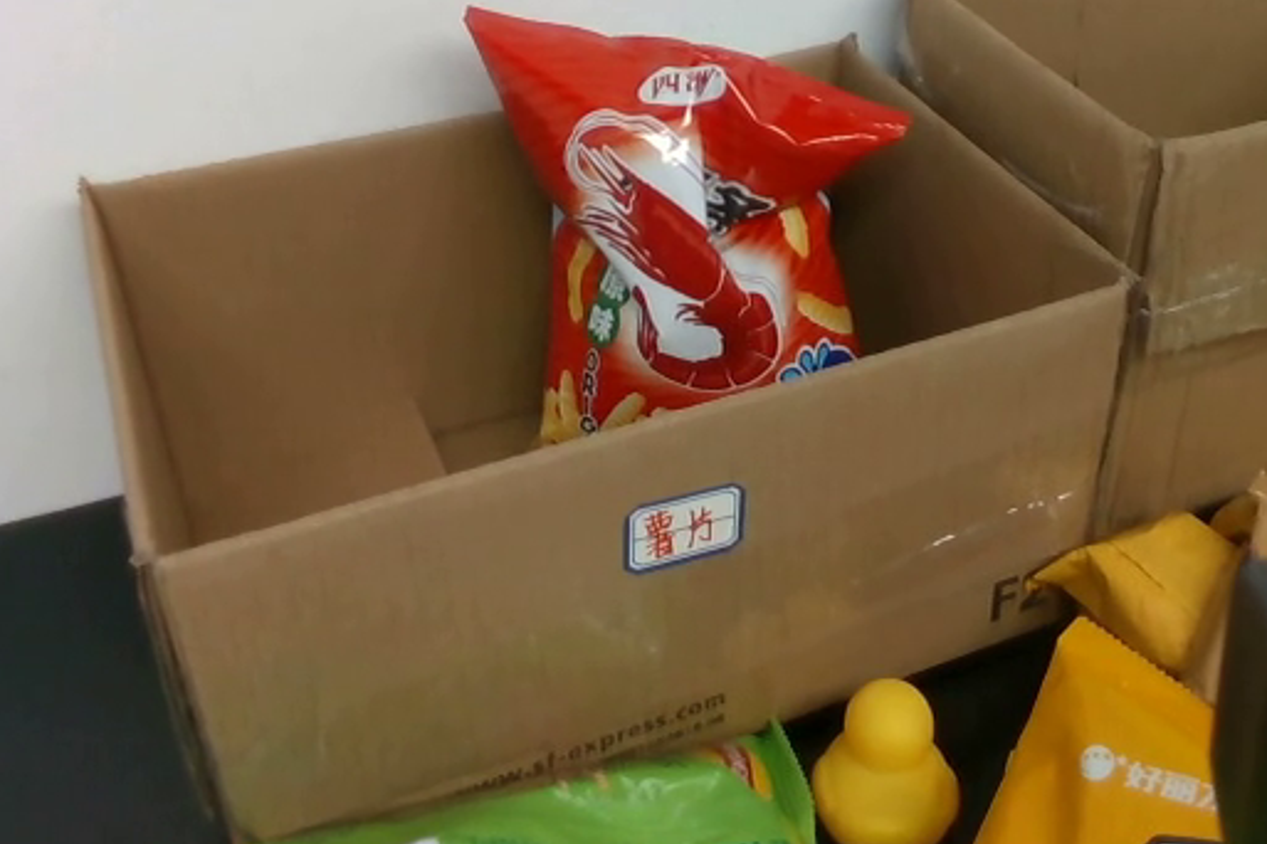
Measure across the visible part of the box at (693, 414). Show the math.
True size: about 31.1 cm
Edges: (129, 521), (1119, 335)
Size in pixels = sqrt((1119 - 129)^2 + (521 - 335)^2) = 1007 px
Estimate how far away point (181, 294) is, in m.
0.556
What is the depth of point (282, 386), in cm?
59.4
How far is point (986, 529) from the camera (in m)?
0.522
